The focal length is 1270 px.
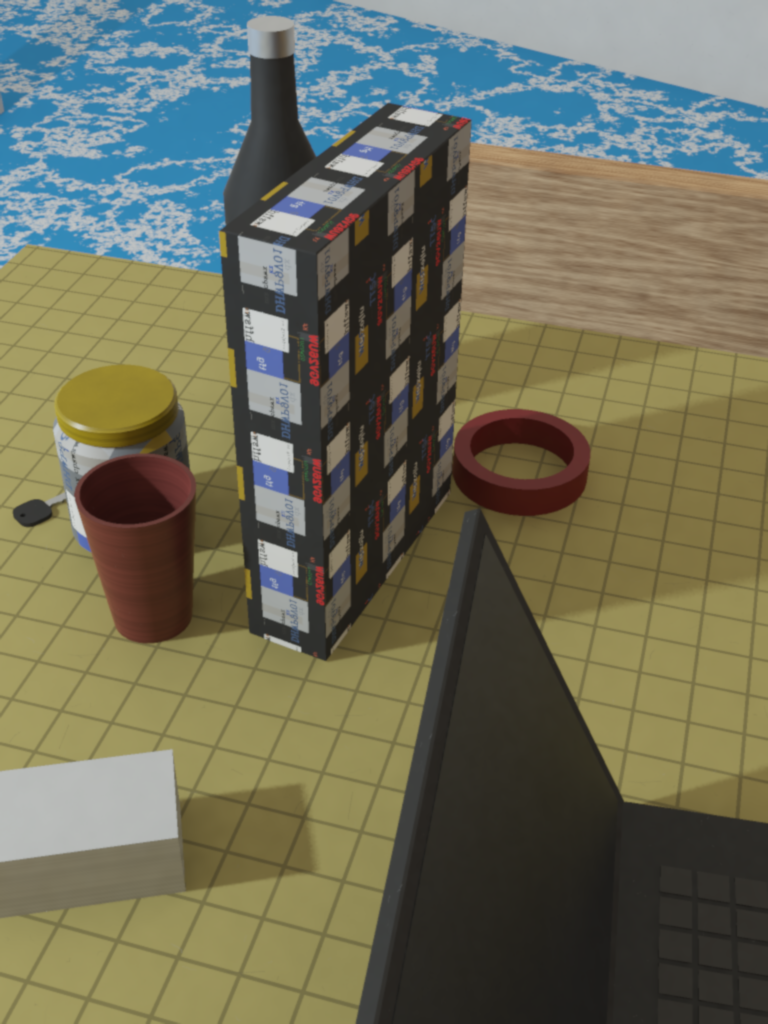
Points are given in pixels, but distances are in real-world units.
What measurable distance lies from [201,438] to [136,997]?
46.2 centimetres

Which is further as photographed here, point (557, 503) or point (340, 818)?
point (557, 503)

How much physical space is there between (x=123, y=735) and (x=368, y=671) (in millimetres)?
152

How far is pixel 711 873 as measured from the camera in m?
0.655

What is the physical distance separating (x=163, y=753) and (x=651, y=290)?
5.136 ft

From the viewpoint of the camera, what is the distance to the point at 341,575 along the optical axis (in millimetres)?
767

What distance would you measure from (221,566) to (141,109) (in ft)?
8.383

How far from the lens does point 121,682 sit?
2.531 feet

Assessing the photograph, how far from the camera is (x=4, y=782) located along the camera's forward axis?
0.654 metres

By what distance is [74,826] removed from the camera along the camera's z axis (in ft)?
2.077

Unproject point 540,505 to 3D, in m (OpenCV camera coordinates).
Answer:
(0.111, -0.005, 0.896)

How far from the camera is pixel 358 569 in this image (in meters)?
0.791

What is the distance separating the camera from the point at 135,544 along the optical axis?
73.4cm

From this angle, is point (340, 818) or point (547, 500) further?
point (547, 500)

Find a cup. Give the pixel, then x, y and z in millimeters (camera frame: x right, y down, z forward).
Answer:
[142, 552], at (-141, 24, 739)

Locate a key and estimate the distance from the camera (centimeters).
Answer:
(36, 511), 89.2 centimeters

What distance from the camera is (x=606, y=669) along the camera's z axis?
0.785 metres

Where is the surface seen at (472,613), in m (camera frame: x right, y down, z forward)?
(0.038, 0.044, 0.543)

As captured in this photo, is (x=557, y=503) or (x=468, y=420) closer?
(x=557, y=503)
